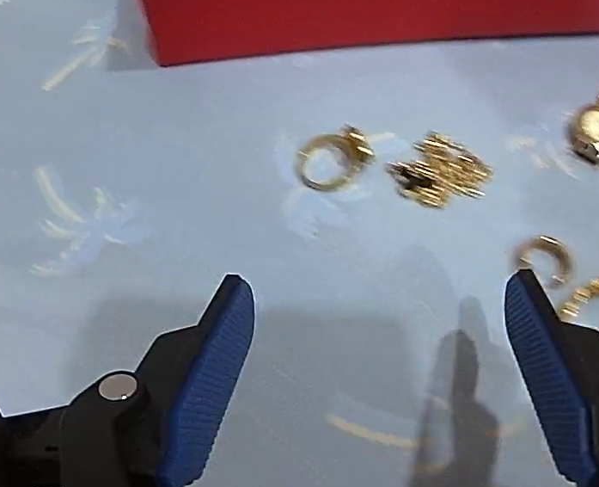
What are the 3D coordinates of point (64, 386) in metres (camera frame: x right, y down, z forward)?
(-0.066, 0.042, 0.134)

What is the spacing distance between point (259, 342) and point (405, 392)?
0.133 ft

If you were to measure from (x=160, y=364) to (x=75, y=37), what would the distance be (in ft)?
0.62

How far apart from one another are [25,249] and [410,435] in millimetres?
128

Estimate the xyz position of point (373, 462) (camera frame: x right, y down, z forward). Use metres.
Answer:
(0.016, 0.055, 0.124)

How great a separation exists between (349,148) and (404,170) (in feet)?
0.07

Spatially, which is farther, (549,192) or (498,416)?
(549,192)

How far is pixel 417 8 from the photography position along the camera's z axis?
0.19 metres

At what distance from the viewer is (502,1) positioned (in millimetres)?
190

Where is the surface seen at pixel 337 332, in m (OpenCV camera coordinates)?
(0.010, 0.024, 0.144)

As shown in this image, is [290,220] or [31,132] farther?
[31,132]

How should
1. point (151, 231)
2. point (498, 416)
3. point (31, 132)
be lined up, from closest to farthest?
point (498, 416) < point (151, 231) < point (31, 132)

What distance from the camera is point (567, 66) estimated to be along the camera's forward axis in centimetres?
20.2

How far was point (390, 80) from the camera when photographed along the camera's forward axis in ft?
0.65

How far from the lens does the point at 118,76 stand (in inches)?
7.95

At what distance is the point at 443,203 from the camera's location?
0.17 metres

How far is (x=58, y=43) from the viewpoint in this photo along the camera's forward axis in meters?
0.22

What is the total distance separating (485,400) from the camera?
130 mm

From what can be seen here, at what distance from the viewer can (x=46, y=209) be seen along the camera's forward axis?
0.17 meters

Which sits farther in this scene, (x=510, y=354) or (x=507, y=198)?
(x=507, y=198)

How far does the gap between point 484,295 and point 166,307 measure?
0.09m

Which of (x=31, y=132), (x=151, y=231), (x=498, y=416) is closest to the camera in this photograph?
(x=498, y=416)

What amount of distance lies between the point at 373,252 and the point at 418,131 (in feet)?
0.18
